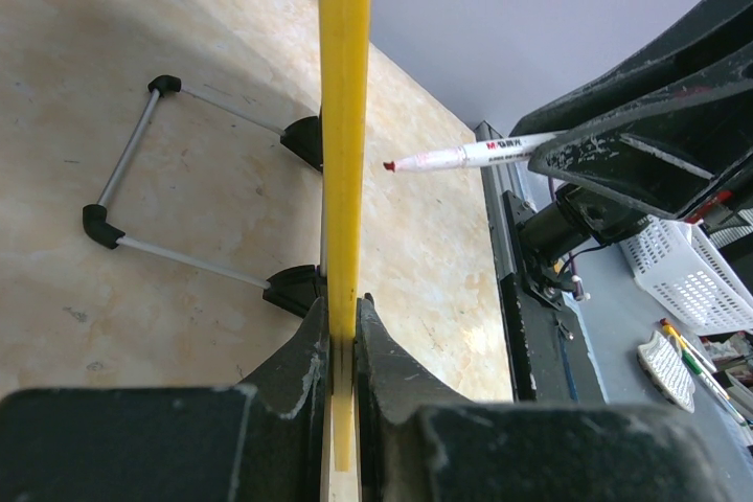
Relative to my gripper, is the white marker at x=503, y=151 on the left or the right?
right

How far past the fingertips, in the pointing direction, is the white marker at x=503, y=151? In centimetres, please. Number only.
6.5

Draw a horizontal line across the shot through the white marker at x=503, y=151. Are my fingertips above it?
no

